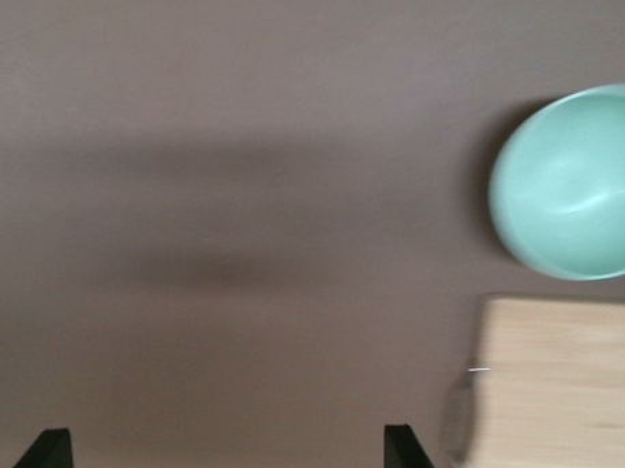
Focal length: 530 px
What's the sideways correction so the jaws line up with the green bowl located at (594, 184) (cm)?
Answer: 26.3 cm to the right.
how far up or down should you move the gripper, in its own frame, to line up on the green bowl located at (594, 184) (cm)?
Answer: 7.6 cm up.
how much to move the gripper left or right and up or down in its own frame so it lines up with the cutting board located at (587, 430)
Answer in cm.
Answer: 28.7 cm to the right, then 13.2 cm down.
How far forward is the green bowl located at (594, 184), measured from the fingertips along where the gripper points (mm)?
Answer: Approximately 242 mm.
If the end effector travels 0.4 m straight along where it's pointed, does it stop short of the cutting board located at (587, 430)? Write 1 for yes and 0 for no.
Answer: 0
